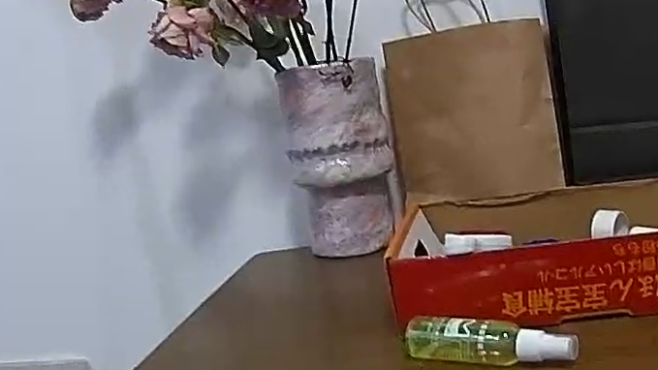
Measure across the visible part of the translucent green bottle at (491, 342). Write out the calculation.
True size ≈ 13.1 cm
Opposite edges: (405, 336), (577, 348)
Size in the image = sqrt((577 - 405)^2 + (348 - 336)^2) = 172 px
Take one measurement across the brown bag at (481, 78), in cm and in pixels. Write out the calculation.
True size ≈ 21.1 cm
Opposite edges: (387, 91), (548, 70)
Size in the image = sqrt((548 - 387)^2 + (91 - 70)^2) = 162 px
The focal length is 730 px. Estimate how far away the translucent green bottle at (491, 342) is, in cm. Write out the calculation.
Depth = focal length * true size / size in the image = 730 * 13.1 / 172 = 55.6 cm
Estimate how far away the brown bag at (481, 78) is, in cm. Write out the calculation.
Depth = focal length * true size / size in the image = 730 * 21.1 / 162 = 95.1 cm
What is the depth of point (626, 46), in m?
0.799
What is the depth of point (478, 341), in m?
0.521
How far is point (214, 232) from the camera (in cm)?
105.1
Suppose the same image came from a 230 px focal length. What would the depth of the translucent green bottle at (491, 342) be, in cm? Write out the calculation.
Depth = focal length * true size / size in the image = 230 * 13.1 / 172 = 17.5 cm
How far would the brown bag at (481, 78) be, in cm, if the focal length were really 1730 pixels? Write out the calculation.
Depth = focal length * true size / size in the image = 1730 * 21.1 / 162 = 225.3 cm
